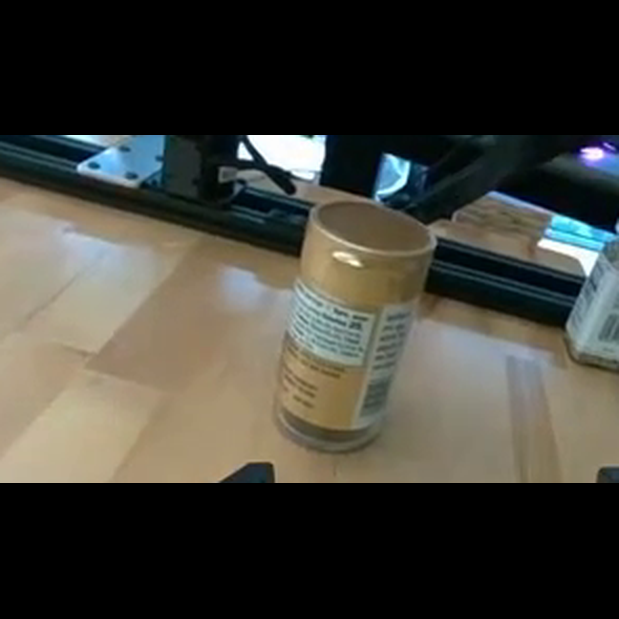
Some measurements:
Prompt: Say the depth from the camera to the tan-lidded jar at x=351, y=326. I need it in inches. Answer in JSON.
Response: {"value_in": 12}

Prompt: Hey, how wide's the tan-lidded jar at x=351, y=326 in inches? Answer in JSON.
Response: {"value_in": 2}

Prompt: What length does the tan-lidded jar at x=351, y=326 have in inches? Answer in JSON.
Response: {"value_in": 5}

